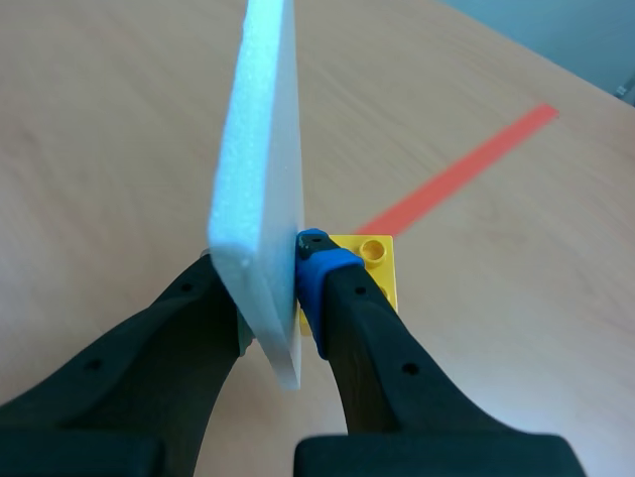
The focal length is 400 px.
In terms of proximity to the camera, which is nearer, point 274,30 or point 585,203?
point 274,30

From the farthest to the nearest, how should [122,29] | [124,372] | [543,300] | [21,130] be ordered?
[122,29], [21,130], [543,300], [124,372]

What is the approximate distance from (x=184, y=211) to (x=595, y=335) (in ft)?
0.935

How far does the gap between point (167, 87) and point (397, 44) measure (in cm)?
25.6

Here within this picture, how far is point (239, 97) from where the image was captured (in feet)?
0.219

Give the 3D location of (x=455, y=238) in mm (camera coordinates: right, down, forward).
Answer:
(100, 0, 286)

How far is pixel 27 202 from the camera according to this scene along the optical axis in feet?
0.840

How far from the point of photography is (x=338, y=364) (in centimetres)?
9.5

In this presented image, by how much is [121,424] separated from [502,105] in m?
0.434

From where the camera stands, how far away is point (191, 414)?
8.4 centimetres

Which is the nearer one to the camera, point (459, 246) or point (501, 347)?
point (501, 347)

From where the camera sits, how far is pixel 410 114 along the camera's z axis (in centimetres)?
36.6

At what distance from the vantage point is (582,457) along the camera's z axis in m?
0.209

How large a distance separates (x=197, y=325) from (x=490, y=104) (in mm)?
399

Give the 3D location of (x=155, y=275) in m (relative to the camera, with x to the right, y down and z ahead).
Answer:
(-0.097, 0.022, 0.238)

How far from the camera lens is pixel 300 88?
1.203 feet

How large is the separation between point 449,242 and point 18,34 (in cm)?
42.2

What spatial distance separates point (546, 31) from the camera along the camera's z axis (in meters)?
0.889

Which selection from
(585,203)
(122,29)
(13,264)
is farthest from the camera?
(122,29)

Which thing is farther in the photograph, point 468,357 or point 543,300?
point 543,300

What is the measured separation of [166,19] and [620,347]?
490 mm

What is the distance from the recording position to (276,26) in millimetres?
75

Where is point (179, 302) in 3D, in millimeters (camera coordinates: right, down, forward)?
(-29, 13, 84)
